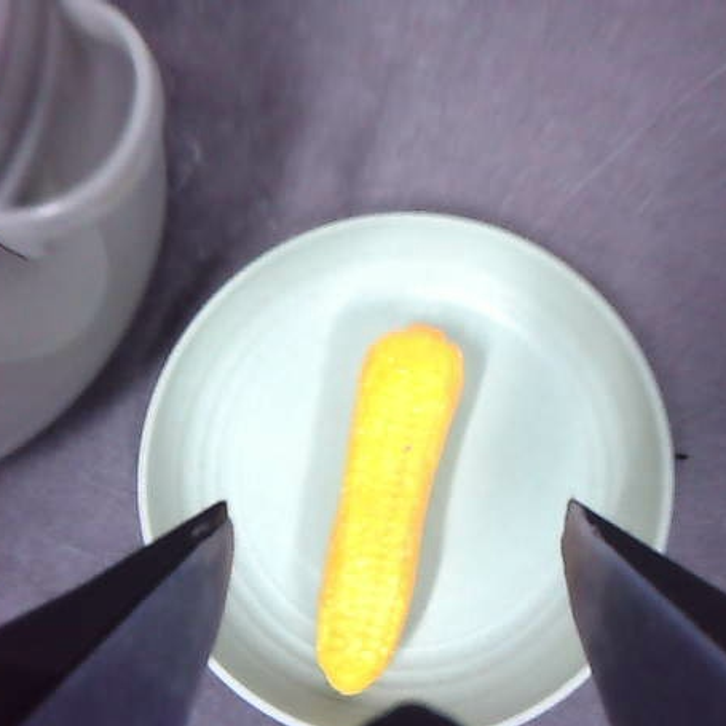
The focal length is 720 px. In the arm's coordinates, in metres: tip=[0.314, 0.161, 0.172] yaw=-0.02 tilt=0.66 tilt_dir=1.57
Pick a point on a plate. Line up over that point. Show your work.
Plate: pixel (559, 418)
Spot straight below the gripper: (400, 554)
Gap right in the image ≈ 0.065 m
Gap up in the image ≈ 0.056 m
Image right, in the arm's axes = (cos(yaw), sin(yaw)) = (cos(-0.02), sin(-0.02)) = (1.000, -0.020)
Image up, in the arm's axes = (-sin(yaw), cos(yaw)) = (0.020, 1.000)
Move = gap right × image right + gap up × image up = 0.065 × (1.000, -0.020) + 0.056 × (0.020, 1.000) = (0.066, 0.055) m
New position = tip + move = (0.314, 0.161) + (0.066, 0.055) = (0.380, 0.216) m
Distance to move = √(0.066² + 0.055²) = 0.086 m
Lined up before the move (within 0.02 m)? 0.086 ≥ 0.02, so no
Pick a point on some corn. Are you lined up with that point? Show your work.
Corn: pixel (410, 382)
Spot straight below the gripper: (400, 554)
Gap right in the image ≈ 0.004 m
Gap up in the image ≈ 0.061 m
Image right, in the arm's axes = (cos(yaw), sin(yaw)) = (cos(-0.02), sin(-0.02)) = (1.000, -0.020)
Image up, in the arm's axes = (-sin(yaw), cos(yaw)) = (0.020, 1.000)
Move = gap right × image right + gap up × image up = 0.004 × (1.000, -0.020) + 0.061 × (0.020, 1.000) = (0.005, 0.061) m
New position = tip + move = (0.314, 0.161) + (0.005, 0.061) = (0.319, 0.222) m
Distance to move = √(0.005² + 0.061²) = 0.061 m
Lined up (within 0.02 m)? 0.061 ≥ 0.02, so no
